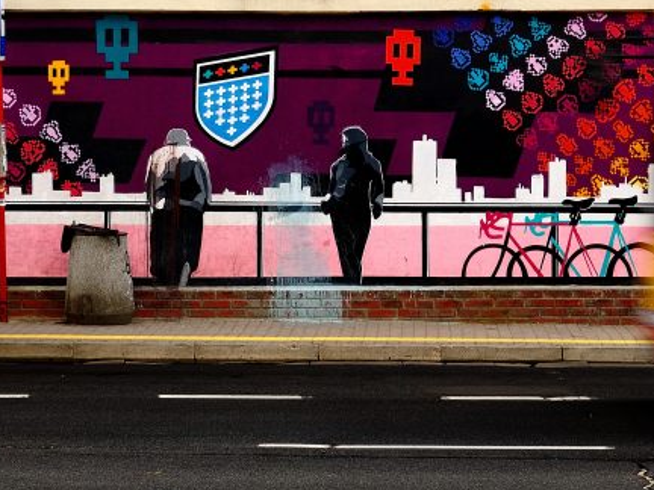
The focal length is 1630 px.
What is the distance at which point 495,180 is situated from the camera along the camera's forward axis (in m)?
18.4

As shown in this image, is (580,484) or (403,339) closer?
(580,484)

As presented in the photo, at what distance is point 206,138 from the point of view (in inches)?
729

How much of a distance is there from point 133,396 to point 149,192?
625 cm

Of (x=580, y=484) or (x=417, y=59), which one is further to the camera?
(x=417, y=59)

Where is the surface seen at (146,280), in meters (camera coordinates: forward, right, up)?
(18.51, -2.05, -0.40)

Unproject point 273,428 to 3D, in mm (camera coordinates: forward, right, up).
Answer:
(10920, -359, -1227)

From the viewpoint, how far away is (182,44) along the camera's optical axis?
18.5 meters

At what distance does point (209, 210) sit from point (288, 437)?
8.22 meters

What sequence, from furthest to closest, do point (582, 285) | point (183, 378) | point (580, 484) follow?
1. point (582, 285)
2. point (183, 378)
3. point (580, 484)

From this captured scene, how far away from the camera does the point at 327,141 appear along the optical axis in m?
18.5

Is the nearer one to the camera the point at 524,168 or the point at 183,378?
the point at 183,378

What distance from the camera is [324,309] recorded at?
18.3 meters

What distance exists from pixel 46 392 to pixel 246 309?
18.0 feet

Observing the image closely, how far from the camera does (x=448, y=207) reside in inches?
726

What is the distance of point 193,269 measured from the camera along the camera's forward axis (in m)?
18.5

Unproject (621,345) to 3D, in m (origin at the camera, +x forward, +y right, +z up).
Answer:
(15.66, 2.82, -0.96)

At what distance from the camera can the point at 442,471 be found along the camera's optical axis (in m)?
9.28

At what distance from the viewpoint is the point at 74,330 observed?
16505 millimetres

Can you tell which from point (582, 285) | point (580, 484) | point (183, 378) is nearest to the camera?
point (580, 484)

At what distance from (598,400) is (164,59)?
308 inches

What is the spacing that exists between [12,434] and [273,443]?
5.64 ft

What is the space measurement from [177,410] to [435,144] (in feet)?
24.5
